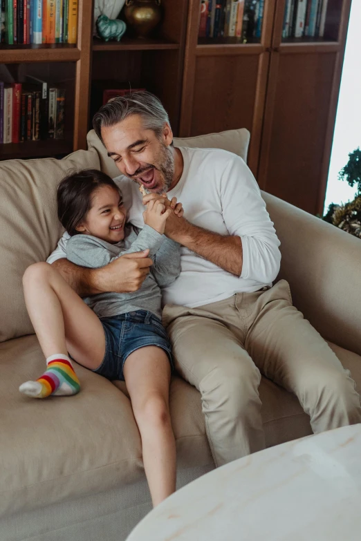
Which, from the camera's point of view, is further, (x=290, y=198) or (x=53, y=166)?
(x=290, y=198)

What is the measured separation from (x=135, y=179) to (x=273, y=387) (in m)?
0.72

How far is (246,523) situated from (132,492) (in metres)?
0.64

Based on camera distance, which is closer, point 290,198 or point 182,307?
point 182,307

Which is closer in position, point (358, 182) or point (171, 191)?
point (171, 191)

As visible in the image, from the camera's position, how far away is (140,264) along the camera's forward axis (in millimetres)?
1766

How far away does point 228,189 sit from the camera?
198cm

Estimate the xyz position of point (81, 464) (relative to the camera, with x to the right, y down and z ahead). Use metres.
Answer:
(-0.22, 0.43, 1.49)

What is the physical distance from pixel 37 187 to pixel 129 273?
17.4 inches

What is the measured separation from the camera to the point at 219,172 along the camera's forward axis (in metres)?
2.00

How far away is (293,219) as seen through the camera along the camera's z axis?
2189 mm

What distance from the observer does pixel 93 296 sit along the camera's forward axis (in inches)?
74.4

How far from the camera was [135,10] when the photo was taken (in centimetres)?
269

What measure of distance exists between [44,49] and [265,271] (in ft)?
3.89

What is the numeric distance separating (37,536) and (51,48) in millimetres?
1661

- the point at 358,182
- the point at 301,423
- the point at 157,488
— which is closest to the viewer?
the point at 157,488

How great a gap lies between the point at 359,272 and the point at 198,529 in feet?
3.69

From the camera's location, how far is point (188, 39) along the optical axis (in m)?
2.72

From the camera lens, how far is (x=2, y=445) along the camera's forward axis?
1.45m

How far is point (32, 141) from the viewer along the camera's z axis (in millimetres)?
2641

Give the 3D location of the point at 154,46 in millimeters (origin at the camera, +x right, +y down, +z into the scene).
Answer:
(-105, -907, 2701)

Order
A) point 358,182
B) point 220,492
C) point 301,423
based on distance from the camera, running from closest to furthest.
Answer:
point 220,492
point 301,423
point 358,182

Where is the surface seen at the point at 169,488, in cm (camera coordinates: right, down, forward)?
(-2, 47, 145)
